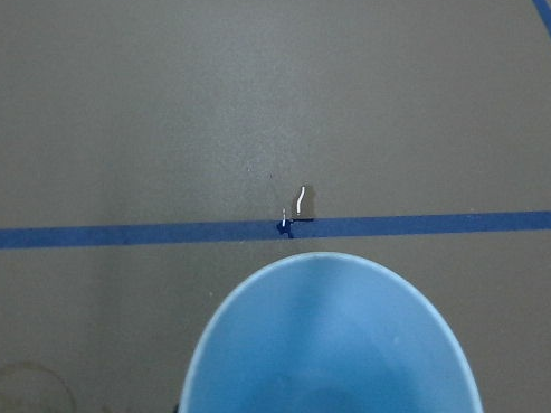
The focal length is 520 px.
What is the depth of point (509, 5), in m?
0.351
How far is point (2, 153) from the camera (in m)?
0.265
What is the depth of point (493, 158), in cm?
28.2
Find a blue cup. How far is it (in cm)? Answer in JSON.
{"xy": [324, 331], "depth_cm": 17.5}
